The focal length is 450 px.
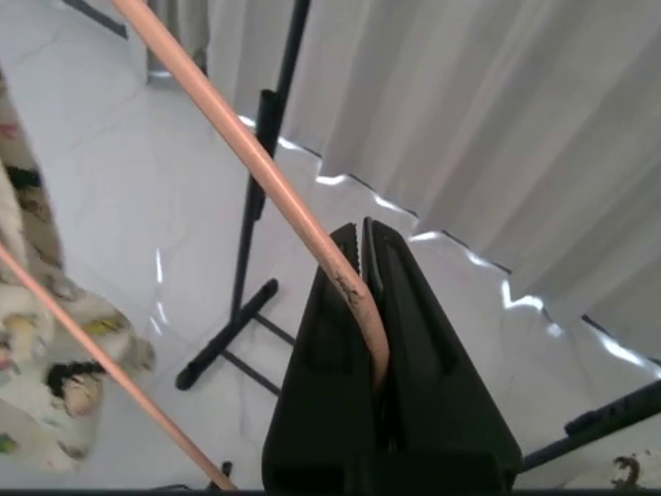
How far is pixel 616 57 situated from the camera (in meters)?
1.04

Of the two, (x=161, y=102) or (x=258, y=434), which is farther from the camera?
(x=161, y=102)

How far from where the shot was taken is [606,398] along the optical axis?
142.0cm

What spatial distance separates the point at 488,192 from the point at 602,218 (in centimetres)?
33.6

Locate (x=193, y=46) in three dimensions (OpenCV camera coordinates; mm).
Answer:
(-528, -779, 1693)

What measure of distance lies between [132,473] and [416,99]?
1252 millimetres

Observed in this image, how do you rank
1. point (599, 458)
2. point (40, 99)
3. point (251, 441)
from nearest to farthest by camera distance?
point (251, 441) < point (599, 458) < point (40, 99)

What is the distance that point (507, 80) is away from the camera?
118.9 cm

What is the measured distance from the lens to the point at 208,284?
1300 mm

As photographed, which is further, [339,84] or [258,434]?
[339,84]

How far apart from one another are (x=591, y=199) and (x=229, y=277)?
107.4 cm

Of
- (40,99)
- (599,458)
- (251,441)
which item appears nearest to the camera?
(251,441)

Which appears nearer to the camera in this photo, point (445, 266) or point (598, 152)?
point (598, 152)

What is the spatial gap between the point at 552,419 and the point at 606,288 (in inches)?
16.85

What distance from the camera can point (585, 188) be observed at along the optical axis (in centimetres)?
126.8

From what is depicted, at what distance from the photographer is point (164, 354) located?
1.14 m

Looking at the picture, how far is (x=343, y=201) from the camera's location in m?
1.65

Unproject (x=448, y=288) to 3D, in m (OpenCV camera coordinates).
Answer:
(0.403, 0.138, 1.531)

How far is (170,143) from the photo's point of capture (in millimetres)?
1595

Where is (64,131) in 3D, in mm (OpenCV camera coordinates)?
(-917, -401, 1500)

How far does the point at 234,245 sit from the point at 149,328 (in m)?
0.37

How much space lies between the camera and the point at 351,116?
4.924 feet

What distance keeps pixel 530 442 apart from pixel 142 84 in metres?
1.85
